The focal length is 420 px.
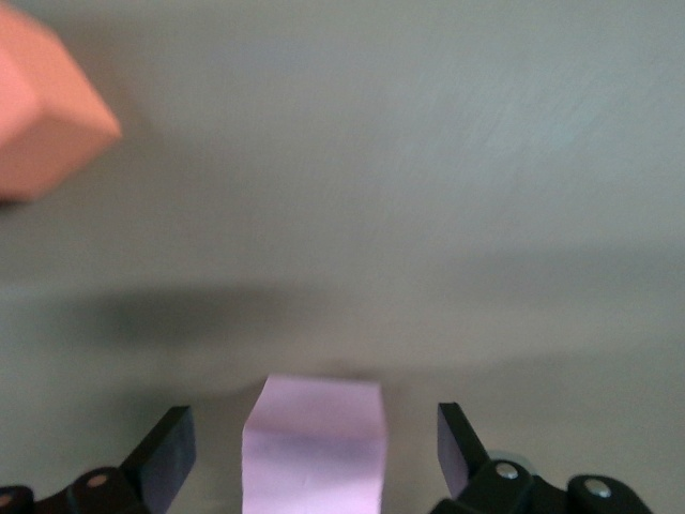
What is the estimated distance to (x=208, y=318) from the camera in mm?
227

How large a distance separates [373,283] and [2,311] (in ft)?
0.678

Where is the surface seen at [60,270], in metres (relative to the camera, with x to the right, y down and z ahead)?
(-0.157, 0.006, 0.227)

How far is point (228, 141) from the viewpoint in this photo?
217mm

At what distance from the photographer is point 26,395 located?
0.768 feet

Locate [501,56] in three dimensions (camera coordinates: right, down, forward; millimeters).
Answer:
(80, -104, 211)

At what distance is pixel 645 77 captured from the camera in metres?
0.212

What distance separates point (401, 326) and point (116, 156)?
0.585 ft

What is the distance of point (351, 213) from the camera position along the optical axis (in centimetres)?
22.1

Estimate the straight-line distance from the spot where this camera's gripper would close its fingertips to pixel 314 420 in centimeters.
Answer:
1.5

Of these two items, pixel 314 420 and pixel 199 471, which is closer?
pixel 314 420

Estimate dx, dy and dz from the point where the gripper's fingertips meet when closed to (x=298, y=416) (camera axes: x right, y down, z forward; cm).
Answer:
(-1.0, 0.8, 1.5)

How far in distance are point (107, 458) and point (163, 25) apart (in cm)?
24.2

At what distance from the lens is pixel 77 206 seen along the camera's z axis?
0.223 m

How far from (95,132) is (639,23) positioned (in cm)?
28.0

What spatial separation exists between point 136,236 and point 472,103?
19.2cm

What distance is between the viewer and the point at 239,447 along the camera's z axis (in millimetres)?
235

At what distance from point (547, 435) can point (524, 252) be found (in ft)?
0.345

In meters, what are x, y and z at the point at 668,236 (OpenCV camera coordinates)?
(0.174, -0.012, 0.220)

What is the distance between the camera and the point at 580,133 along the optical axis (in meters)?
0.215

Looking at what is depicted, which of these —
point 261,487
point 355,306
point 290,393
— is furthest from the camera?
point 355,306

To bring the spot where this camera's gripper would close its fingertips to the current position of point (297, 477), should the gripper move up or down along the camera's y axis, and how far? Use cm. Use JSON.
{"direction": "down", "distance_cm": 2.7}

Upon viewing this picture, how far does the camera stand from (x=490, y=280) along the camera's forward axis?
224mm

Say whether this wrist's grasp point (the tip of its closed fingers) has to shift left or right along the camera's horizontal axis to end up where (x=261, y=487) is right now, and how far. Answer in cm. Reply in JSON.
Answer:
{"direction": "left", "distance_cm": 2.3}

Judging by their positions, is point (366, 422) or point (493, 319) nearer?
point (366, 422)

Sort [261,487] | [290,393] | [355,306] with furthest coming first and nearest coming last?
[355,306] → [290,393] → [261,487]

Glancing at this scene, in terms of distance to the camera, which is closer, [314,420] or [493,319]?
[314,420]
